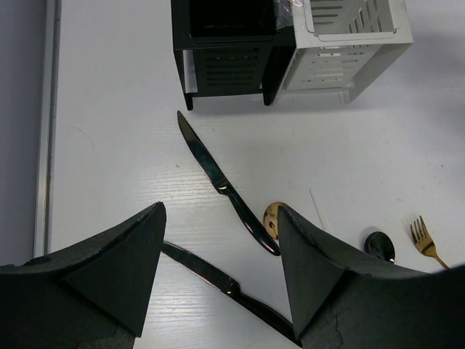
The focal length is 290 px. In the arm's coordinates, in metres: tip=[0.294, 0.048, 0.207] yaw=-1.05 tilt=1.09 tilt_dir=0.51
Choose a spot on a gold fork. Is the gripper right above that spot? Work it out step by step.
Gold fork: pixel (425, 245)
Going straight down, the gripper lands at: (221, 224)
Error right in the image: about 0.255 m
Error up in the image: about -0.022 m
Image right, in the arm's axes = (cos(yaw), sin(yaw)) = (cos(-1.05), sin(-1.05)) = (0.498, -0.867)
Image up, in the arm's axes = (-sin(yaw), cos(yaw)) = (0.867, 0.498)
Move = error right * image right + error up * image up = 0.255 * (0.498, -0.867) + (-0.022) * (0.867, 0.498) = (0.108, -0.232) m
Goal = tip + move = (0.294, 0.048) + (0.108, -0.232) = (0.402, -0.184) m
Length of the move = sqrt(0.108^2 + (-0.232)^2) = 0.256 m
Lined up (within 0.02 m)? 0.256 >= 0.02, so no
